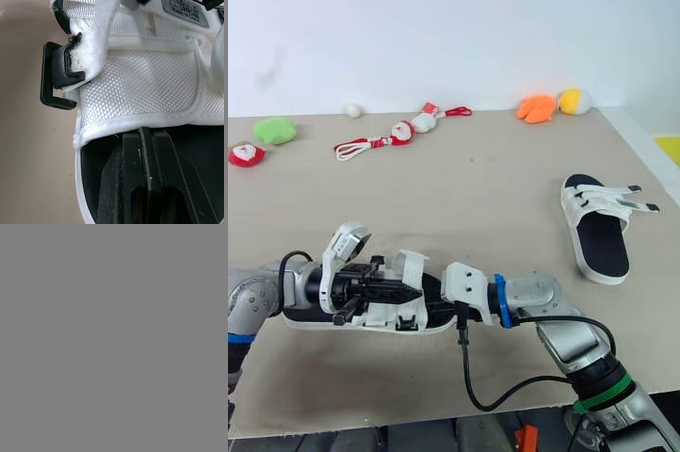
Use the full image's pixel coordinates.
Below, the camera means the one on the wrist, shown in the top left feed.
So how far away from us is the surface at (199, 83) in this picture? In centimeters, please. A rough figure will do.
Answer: 10 cm or so.
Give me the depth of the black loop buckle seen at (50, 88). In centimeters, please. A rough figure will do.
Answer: It's 8 cm away.
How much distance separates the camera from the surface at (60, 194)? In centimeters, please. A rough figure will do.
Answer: It's about 10 cm away.
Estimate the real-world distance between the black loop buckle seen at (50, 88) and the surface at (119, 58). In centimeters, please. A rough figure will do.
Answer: Roughly 3 cm.
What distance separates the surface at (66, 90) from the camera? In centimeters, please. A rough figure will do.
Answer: That's 8 cm.
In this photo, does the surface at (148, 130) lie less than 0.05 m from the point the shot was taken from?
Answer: no
